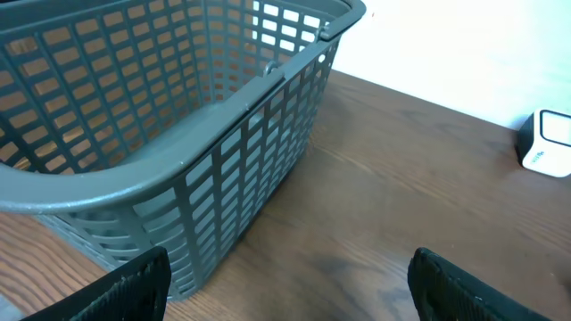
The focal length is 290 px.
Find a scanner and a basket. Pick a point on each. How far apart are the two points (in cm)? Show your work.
Scanner: at (545, 142), depth ≈ 55.3 cm
Basket: at (161, 125), depth ≈ 50.4 cm
Difference across the image ≈ 71.9 cm
Depth difference = 55.3 - 50.4 = 4.9 cm
Straight-line distance = √(difference across the image² + depth difference²) = √(71.9² + 4.9²) = 72.1 cm
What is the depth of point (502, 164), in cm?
59.7
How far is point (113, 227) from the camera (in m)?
0.176
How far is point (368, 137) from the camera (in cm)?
62.3
